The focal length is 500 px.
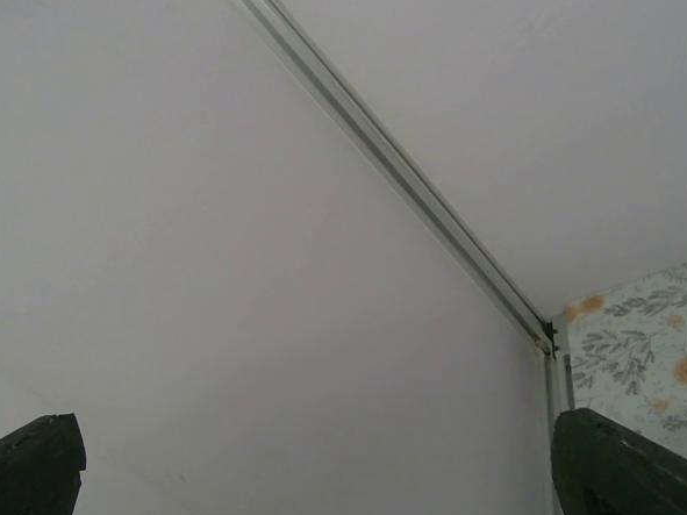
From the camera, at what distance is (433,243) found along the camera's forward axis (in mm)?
625

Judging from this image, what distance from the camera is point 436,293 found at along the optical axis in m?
0.58

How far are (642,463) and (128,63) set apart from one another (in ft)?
1.31

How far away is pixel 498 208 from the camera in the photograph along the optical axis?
2.082 ft

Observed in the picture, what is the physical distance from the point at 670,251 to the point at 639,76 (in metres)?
0.23

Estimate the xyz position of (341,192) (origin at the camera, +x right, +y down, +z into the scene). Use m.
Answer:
(-0.004, -0.066, 0.516)

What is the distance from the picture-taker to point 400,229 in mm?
575

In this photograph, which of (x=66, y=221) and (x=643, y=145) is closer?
(x=66, y=221)

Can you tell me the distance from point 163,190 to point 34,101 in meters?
0.10

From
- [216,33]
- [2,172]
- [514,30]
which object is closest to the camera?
[2,172]

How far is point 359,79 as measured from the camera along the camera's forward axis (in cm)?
56.6

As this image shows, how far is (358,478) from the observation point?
37.6cm

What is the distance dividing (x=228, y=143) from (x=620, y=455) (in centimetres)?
39.0

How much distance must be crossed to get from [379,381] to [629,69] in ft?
1.26

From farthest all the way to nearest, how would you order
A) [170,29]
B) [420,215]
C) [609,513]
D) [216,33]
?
[420,215] → [216,33] → [170,29] → [609,513]

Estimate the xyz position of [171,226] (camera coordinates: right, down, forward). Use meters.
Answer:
(-0.119, -0.022, 0.339)

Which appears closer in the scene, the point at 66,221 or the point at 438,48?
the point at 66,221

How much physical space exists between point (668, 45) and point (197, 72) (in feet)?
1.41

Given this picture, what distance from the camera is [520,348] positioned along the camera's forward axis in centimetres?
68.6

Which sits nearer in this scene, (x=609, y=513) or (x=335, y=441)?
(x=609, y=513)

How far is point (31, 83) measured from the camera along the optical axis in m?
0.30

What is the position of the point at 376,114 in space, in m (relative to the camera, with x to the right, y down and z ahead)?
(0.036, -0.166, 0.589)

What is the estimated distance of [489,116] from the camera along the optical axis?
0.56 metres
